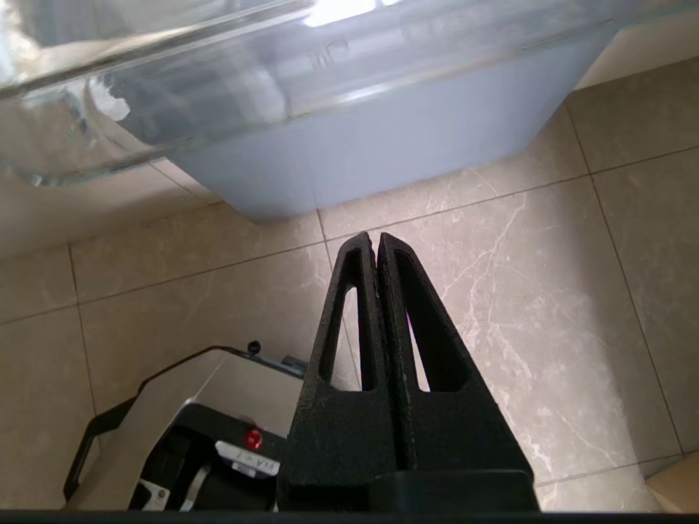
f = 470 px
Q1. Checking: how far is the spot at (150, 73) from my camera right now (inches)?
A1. 17

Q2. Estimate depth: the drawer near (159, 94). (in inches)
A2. 19

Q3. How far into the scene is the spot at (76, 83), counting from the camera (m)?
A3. 0.43

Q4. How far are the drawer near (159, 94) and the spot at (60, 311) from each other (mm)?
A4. 866

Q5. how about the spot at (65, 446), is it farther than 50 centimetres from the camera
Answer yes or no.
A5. Yes

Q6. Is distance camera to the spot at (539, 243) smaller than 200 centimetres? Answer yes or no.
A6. Yes

